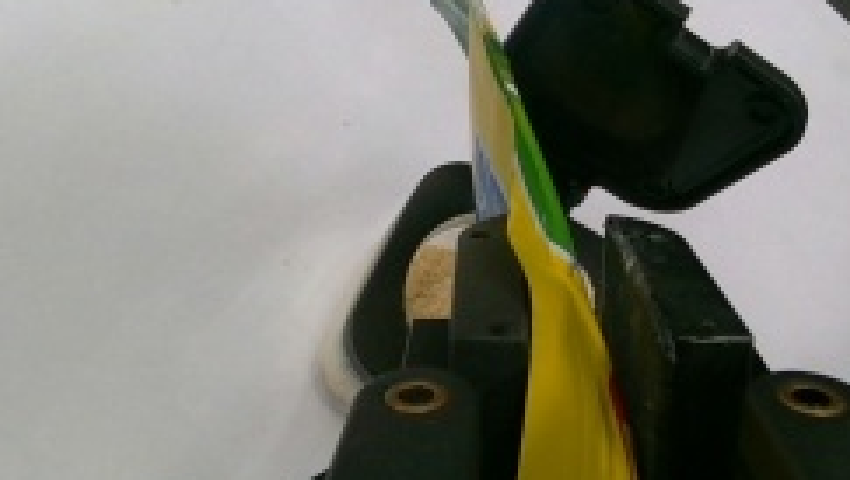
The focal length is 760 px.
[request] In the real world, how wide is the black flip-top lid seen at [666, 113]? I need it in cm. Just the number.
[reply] 7.2
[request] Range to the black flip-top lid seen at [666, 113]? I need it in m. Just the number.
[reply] 0.197
